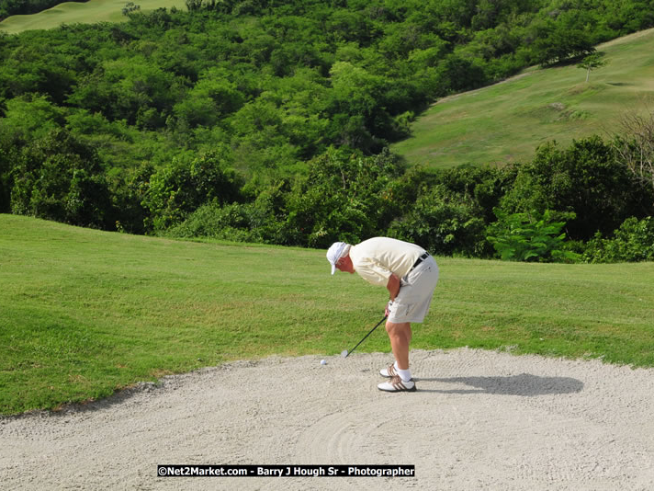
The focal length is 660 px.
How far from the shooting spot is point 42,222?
2794cm

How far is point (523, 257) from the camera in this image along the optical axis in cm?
3178

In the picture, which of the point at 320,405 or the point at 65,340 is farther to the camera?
the point at 65,340

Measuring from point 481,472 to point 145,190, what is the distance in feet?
125

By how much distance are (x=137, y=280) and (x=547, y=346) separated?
9.37m

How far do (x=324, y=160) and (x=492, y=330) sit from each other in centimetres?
3524

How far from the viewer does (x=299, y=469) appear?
7.76m

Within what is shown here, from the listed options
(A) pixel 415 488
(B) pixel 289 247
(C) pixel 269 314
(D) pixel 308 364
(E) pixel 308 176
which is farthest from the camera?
(E) pixel 308 176

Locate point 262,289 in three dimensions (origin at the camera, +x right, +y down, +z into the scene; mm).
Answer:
(-1541, 1037, 15706)

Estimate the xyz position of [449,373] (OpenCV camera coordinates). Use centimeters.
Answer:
(202, 211, 1094)

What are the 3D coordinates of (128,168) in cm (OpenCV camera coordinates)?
(-2257, -871, 7467)

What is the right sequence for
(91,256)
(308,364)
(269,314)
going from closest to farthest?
(308,364) < (269,314) < (91,256)

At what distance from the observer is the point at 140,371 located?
34.2ft

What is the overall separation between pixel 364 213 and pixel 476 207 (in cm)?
972

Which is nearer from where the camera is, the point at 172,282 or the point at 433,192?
the point at 172,282

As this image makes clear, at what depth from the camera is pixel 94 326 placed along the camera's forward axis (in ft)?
40.0

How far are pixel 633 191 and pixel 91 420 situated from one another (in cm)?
3886

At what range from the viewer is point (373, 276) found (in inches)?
371

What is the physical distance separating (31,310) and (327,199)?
24167 mm

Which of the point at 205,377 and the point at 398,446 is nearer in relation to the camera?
the point at 398,446

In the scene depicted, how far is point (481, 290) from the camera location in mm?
16710

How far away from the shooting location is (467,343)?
1245 centimetres

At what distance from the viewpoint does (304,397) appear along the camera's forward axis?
31.9 ft
